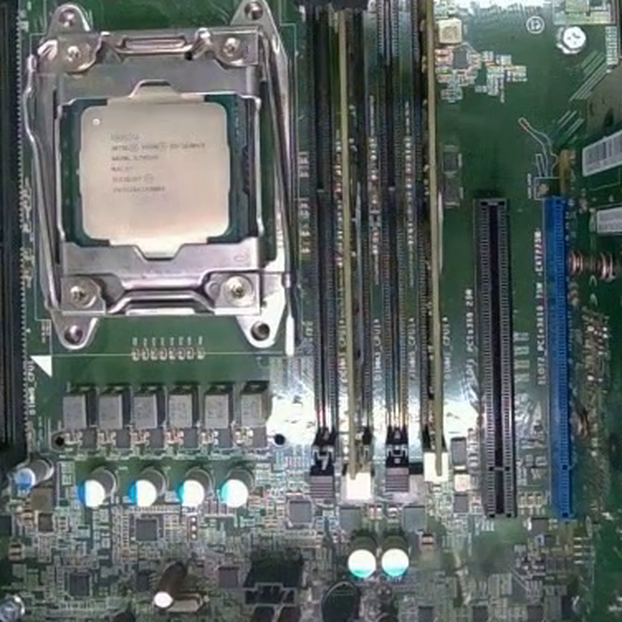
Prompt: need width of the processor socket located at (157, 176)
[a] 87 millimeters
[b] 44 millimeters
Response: b

